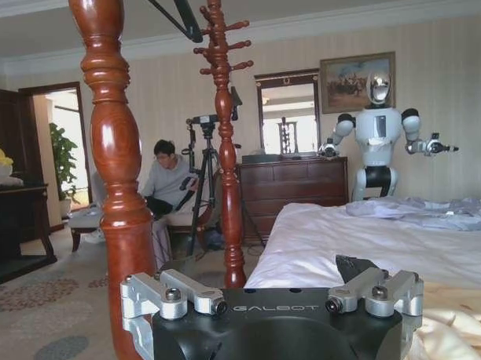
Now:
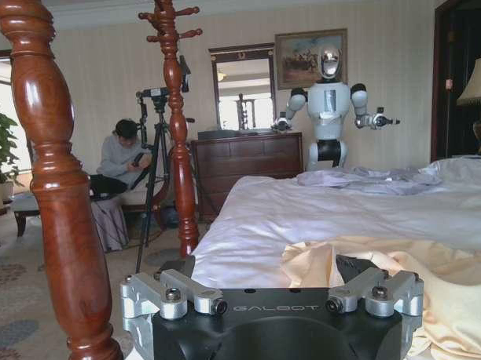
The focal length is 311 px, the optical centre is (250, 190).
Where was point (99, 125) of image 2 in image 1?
[149, 149]
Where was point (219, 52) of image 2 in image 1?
[264, 78]
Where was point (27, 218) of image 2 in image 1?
[82, 234]
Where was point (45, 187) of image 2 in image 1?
[113, 225]
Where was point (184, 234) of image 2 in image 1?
[229, 262]
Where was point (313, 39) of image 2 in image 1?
[359, 63]
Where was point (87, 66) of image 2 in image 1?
[141, 94]
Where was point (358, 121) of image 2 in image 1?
[410, 147]
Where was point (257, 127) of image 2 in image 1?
[300, 150]
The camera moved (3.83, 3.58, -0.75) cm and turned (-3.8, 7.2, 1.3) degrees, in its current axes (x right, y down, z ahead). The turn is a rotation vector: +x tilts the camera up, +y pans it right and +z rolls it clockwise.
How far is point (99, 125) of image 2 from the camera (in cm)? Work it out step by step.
Match in image 1: (149, 149)
Lens distortion: small
Corrected for the turn = (149, 149) rotated by (3.8, -7.2, -1.3) degrees = (101, 128)
Parallax in y = 128 - 125 = 3 px, too small to triangulate
Estimated depth ≈ 376.0 cm
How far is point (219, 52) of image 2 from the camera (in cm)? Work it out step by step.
Match in image 1: (264, 78)
Lens distortion: small
Corrected for the turn = (264, 78) rotated by (3.8, -7.2, -1.3) degrees = (222, 54)
Parallax in x = 222 - 219 = 3 px, too small to triangulate
Estimated depth ≈ 349.5 cm
